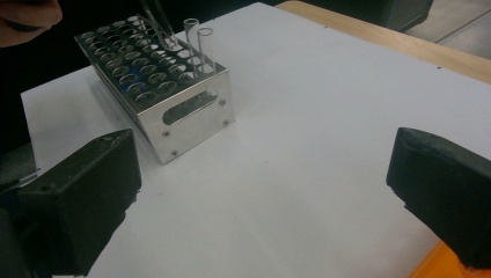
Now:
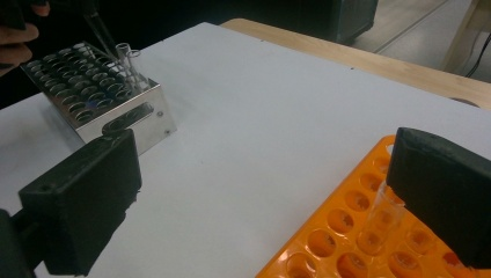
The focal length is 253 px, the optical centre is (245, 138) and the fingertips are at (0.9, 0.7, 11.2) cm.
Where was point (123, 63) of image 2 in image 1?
[186, 41]
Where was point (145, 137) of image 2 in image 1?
[203, 127]
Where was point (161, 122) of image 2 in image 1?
[222, 111]
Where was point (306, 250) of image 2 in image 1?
out of view
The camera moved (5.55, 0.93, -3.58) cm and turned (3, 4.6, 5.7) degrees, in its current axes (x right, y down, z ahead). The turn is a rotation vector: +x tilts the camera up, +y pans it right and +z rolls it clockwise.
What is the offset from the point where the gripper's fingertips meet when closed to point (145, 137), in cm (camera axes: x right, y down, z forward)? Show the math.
In image 1: (203, 127)
Lens distortion: small
With the camera's turn undone = (203, 127) rotated by (-3, -4.6, -5.7) degrees = (182, 145)
Disparity in x = 182 − 145 = 37 px
Pixels from centre = 182 − 245 = -63 px
Depth = (focal length × move right − pixels from centre × move ahead) / disparity = (253 × 5.55 − (-63) × (-3.58)) / 37 = (1404.15 − 225.54) / 37 = 1178.61 / 37 = 31.9 cm
Right of the camera = (x − centre x) × depth / focal length = (145 − 245) × 31.9 / 253 = -12.6 cm
Down from the camera = (y − centre y) × depth / focal length = (137 − 138) × 31.9 / 253 = -0.1 cm
Offset = (right, down, depth) − fingertips = (-12.6, -0.1, 31.9) − (0.9, 0.7, 11.2) = (-13.5, -0.8, 20.7) cm
Is that point where the fingertips would close? no
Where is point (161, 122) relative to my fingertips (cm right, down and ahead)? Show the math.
In image 1: (222, 111)
Lens distortion: small
With the camera's turn undone = (222, 111) rotated by (-3, -4.6, -5.7) degrees = (200, 128)
Disparity in x = 200 − 161 = 39 px
Pixels from centre = 200 − 245 = -45 px
Depth = (focal length × move right − pixels from centre × move ahead) / disparity = (253 × 5.55 − (-45) × (-3.58)) / 39 = (1404.15 − 161.1) / 39 = 1243.05 / 39 = 31.9 cm
Right of the camera = (x − centre x) × depth / focal length = (161 − 245) × 31.9 / 253 = -10.6 cm
Down from the camera = (y − centre y) × depth / focal length = (122 − 138) × 31.9 / 253 = -2.0 cm
Offset = (right, down, depth) − fingertips = (-10.6, -2.0, 31.9) − (0.9, 0.7, 11.2) = (-11.5, -2.7, 20.7) cm
Is that point where the fingertips would close? no
